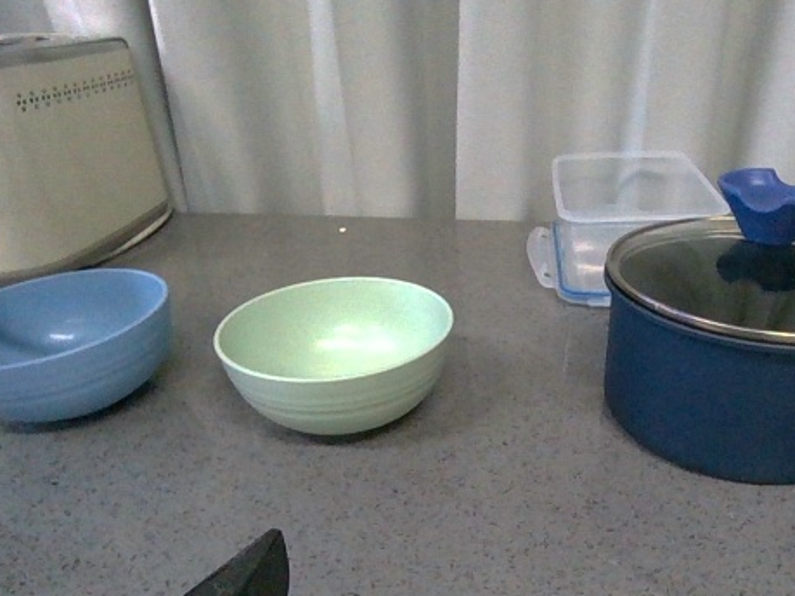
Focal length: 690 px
* **left or right from the jaws to the green bowl at pixel (336, 356):** Left.
* **the blue bowl at pixel (71, 361) side-to-side offset from the jaws:** 23.4 cm to the left.
* **the blue bowl at pixel (71, 361) along-axis offset from fingertips:** 24.3 cm.
